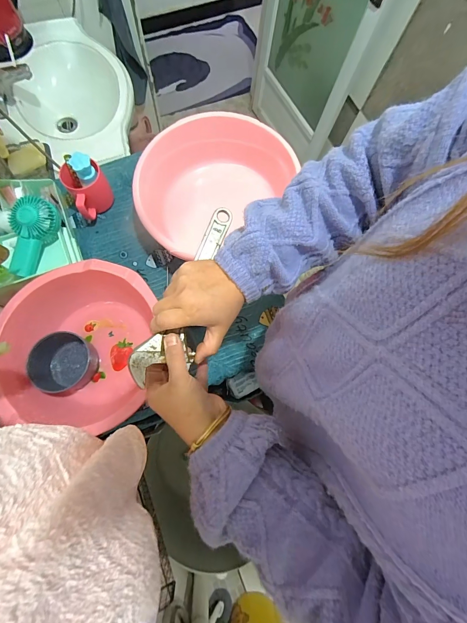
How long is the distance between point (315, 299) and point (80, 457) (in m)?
0.257

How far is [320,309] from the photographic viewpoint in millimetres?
271

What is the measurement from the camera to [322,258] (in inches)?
13.11

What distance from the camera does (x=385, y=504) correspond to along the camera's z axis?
178 millimetres

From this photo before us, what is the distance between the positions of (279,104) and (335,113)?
0.388 meters

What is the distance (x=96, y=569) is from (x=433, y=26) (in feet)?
4.451

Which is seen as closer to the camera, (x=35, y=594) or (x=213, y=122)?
(x=35, y=594)

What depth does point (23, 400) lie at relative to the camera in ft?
1.575

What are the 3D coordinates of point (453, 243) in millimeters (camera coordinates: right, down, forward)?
(131, -42, 175)

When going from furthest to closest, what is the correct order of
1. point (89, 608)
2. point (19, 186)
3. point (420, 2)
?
point (420, 2) > point (19, 186) > point (89, 608)

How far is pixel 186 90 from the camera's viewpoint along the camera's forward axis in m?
1.742

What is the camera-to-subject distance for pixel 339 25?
980mm

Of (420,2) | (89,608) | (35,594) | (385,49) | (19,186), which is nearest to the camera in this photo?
(35,594)

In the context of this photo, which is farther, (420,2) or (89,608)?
(420,2)

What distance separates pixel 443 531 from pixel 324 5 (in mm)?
1445

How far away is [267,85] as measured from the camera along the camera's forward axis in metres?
1.457

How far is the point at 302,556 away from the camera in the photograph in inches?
9.92

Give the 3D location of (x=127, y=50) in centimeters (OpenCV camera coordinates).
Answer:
(-41.5, -102.3, 104.3)

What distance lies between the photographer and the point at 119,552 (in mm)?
199

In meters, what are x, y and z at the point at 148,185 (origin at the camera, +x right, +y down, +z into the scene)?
(-0.198, -0.297, 0.649)

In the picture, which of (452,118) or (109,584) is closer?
(109,584)

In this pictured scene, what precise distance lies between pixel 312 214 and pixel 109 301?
461 millimetres

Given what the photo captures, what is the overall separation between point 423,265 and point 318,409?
0.435 ft
